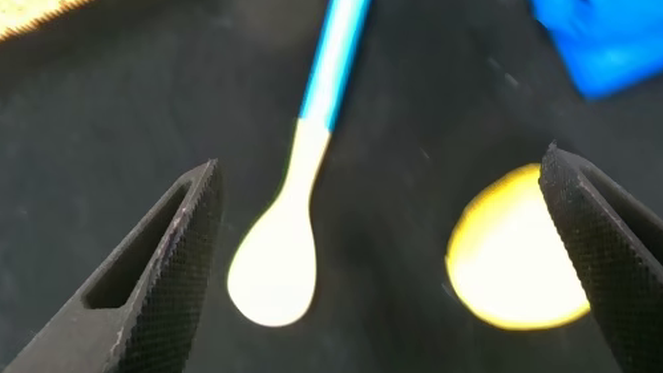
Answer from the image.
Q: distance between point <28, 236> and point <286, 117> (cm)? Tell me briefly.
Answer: The real-world distance between point <28, 236> and point <286, 117> is approximately 14.7 centimeters.
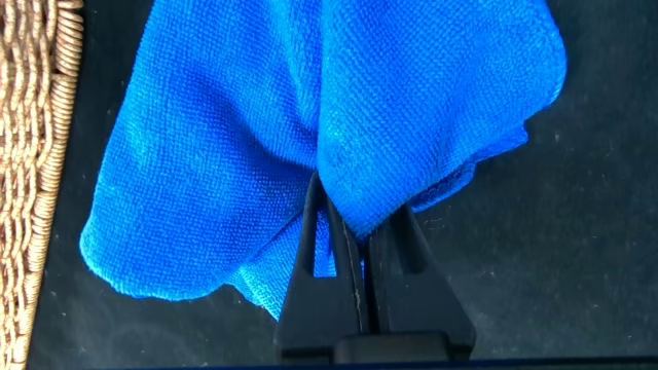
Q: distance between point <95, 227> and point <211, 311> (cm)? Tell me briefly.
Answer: The real-world distance between point <95, 227> and point <211, 311> is approximately 8.9 centimeters.
